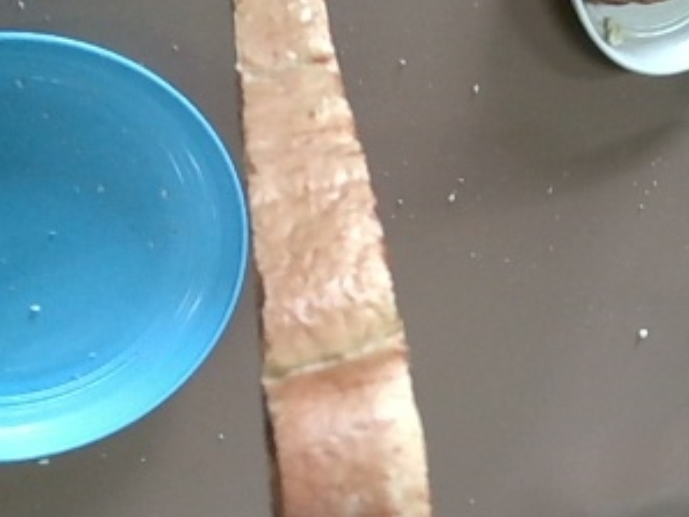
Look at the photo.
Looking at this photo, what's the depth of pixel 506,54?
50.2cm
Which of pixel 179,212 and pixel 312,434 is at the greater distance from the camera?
pixel 179,212
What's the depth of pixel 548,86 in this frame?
52.8cm
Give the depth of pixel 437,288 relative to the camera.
55.2cm
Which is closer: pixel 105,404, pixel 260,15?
pixel 260,15
